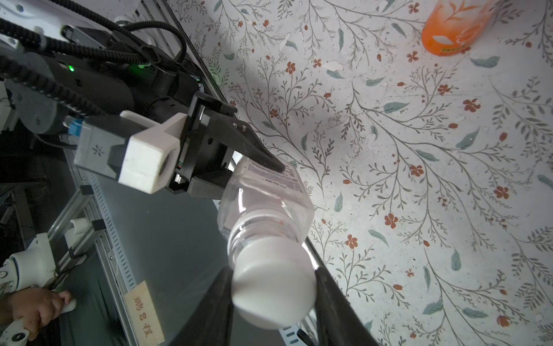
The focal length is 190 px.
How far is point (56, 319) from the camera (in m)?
0.689
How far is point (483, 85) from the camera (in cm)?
23.8
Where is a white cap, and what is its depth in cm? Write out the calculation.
Pixel: (273, 290)
Opposite edges: (232, 283), (316, 283)
Apparent size = 316 − 232 = 84 px
True size ≈ 3.5 cm
Distance from the camera = focal length × true size / apparent size = 190 × 3.5 / 84 = 7.9 cm
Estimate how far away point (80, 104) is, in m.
0.122
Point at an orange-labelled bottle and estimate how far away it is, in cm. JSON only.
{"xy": [456, 23], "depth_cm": 20.4}
